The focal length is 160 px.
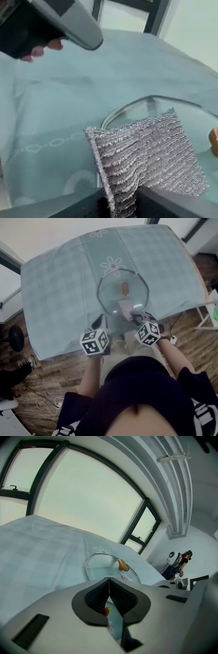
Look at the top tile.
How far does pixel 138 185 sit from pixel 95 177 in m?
0.076

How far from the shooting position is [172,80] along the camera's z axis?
403mm

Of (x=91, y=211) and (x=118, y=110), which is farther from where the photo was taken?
(x=118, y=110)

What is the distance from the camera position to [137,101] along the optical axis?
286 millimetres

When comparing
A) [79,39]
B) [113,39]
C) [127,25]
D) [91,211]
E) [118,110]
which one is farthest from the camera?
[127,25]

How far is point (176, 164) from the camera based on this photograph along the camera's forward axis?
11.6 cm

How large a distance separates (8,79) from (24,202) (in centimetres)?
23.3

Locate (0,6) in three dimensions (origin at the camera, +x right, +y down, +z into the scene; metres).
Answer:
(-0.113, -0.104, 0.132)

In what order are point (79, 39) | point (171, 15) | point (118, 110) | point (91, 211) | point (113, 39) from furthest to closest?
1. point (171, 15)
2. point (113, 39)
3. point (118, 110)
4. point (79, 39)
5. point (91, 211)

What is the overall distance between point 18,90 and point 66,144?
141 mm

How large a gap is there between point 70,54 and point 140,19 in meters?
1.177

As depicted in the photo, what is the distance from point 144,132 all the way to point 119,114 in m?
0.136

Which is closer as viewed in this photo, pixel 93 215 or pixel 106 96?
pixel 93 215

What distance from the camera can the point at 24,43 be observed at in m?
0.158

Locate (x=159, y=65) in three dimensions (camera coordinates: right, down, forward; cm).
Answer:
(15.5, -13.5, 46.8)

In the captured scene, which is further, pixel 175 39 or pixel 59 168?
pixel 175 39

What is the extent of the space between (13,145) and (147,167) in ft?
0.508

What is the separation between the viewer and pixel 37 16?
137mm

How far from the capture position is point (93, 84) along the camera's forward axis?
0.305 metres

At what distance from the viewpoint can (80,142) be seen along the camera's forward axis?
7.71 inches

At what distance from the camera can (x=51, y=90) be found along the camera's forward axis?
0.266m

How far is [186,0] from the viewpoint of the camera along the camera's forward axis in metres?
0.930

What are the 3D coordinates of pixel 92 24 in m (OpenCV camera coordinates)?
(-0.017, -0.081, 0.143)
